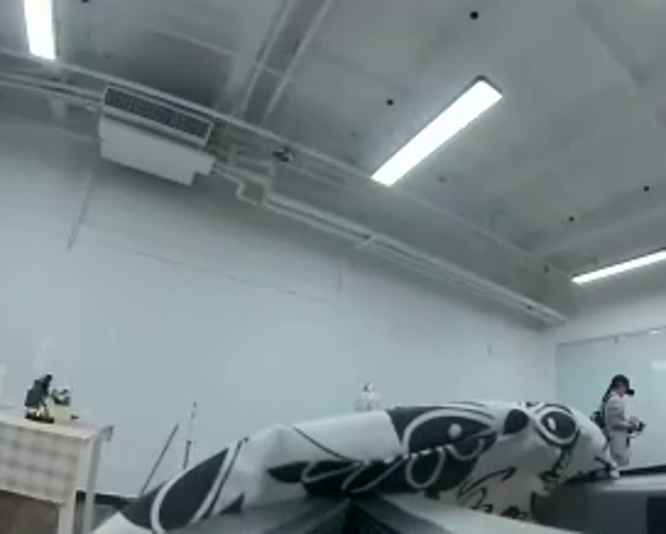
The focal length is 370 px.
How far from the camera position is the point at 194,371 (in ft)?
9.994

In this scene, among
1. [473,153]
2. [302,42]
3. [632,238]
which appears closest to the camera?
[302,42]

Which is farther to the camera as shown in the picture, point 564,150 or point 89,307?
point 564,150

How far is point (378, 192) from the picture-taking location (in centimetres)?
431.3

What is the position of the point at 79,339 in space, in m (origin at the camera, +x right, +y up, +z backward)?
(-2.085, -0.543, -2.685)

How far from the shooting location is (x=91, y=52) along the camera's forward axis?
8.699ft

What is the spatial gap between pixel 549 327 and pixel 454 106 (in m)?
4.764

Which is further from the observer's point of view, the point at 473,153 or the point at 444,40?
the point at 473,153

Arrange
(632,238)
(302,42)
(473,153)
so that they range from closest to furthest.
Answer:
(302,42) → (473,153) → (632,238)

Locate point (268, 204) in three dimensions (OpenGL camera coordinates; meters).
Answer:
(-0.599, 0.583, -3.423)

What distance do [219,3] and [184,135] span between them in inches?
40.28

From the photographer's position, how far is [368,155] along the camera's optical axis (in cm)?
400.0

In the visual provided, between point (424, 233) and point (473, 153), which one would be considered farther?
point (424, 233)

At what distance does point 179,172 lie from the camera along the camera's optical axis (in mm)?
3194

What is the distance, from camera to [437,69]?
2.890 meters

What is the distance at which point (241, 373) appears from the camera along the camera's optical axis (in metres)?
3.230

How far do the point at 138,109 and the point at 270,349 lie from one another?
2335 millimetres

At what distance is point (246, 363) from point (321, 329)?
0.867 metres

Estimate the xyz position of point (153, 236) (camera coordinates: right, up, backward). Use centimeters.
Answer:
(-163.6, 30.4, -323.4)

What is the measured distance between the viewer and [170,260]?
324.6cm

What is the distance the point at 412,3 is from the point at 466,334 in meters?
3.837

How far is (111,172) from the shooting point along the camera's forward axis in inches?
126.54

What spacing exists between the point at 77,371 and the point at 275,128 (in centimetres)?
288.4
